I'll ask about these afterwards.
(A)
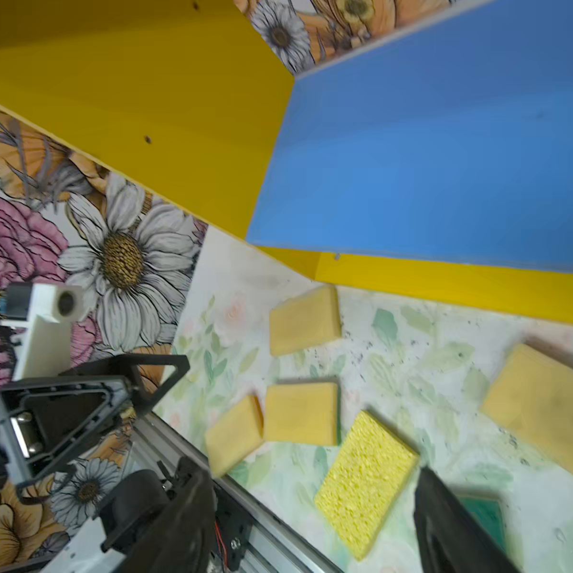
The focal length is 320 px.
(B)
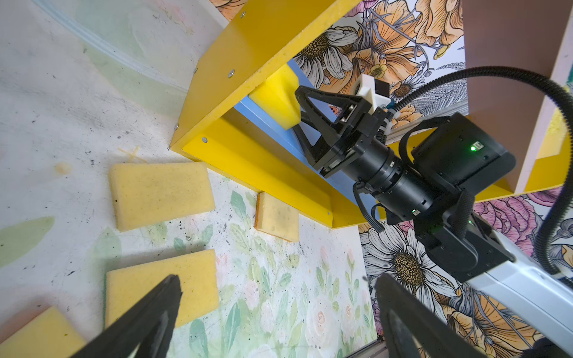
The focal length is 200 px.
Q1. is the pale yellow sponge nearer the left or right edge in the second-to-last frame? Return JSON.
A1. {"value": "right"}

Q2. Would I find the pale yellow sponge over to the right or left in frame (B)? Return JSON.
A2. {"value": "left"}

